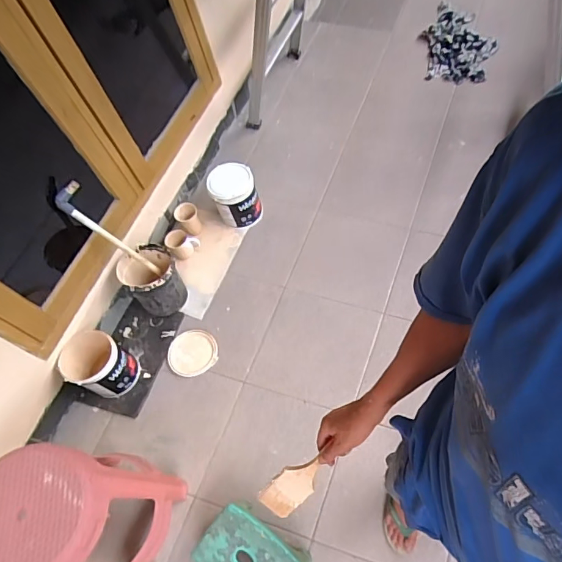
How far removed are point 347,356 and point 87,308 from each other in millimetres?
879

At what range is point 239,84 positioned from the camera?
213.3cm

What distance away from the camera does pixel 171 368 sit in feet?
5.315

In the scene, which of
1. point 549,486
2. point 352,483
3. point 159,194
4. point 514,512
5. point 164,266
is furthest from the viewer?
point 159,194

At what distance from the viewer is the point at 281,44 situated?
2052 mm

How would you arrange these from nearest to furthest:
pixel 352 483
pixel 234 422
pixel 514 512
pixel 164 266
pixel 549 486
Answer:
1. pixel 549 486
2. pixel 514 512
3. pixel 352 483
4. pixel 234 422
5. pixel 164 266

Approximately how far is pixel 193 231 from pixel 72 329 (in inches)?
22.63

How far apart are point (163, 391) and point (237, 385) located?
0.261 metres

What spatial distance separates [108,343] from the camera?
5.262 ft

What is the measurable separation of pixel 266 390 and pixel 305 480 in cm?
82.1

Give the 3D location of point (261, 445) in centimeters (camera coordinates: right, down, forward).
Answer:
(-6.0, 52.3, 136.7)

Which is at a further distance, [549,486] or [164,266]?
[164,266]

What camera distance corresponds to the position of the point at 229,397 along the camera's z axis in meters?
1.533

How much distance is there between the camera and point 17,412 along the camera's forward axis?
146.6 centimetres

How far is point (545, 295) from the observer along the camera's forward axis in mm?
206

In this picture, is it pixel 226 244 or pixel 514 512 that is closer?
pixel 514 512

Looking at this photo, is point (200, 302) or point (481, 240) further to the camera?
point (200, 302)

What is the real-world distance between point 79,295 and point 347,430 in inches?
46.03

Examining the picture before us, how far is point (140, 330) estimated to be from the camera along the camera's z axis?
66.98 inches

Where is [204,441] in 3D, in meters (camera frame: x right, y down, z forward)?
(-0.249, 0.539, 1.470)

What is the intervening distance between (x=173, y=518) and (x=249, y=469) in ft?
0.943

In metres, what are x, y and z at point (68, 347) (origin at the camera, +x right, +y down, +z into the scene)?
(-0.681, 0.227, 1.536)

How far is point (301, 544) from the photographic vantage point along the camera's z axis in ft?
4.099
